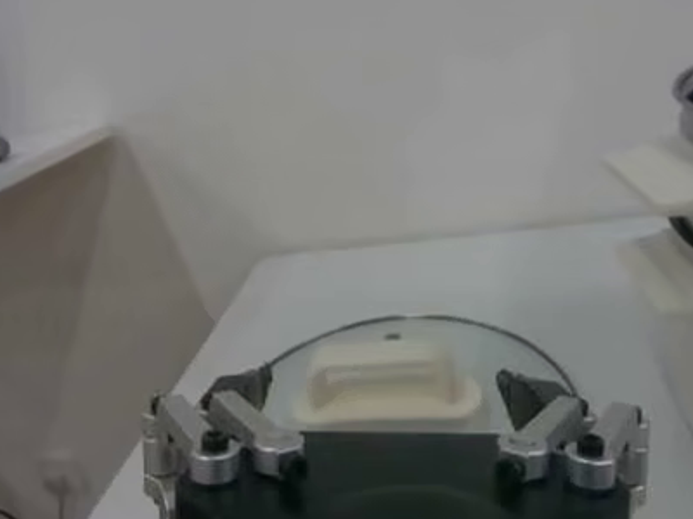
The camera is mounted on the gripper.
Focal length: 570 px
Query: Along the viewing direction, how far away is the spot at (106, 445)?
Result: 102.5 cm
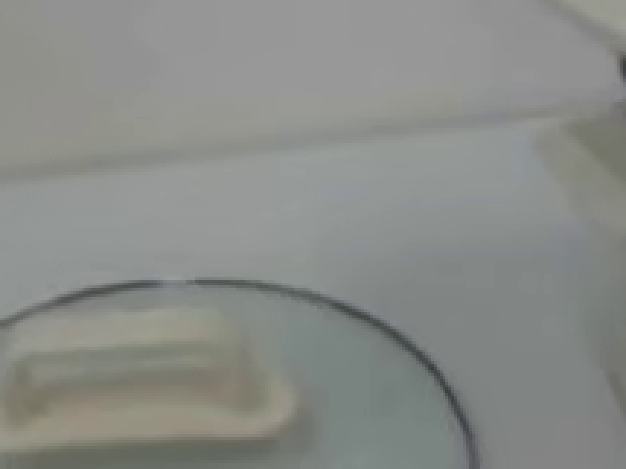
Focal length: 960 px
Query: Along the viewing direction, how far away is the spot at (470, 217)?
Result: 58.6 cm
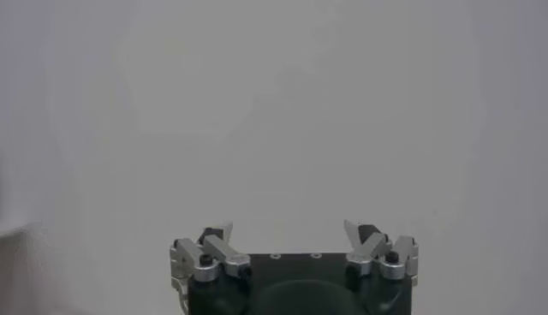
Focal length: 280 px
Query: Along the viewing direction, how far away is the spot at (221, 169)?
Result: 53.7 cm
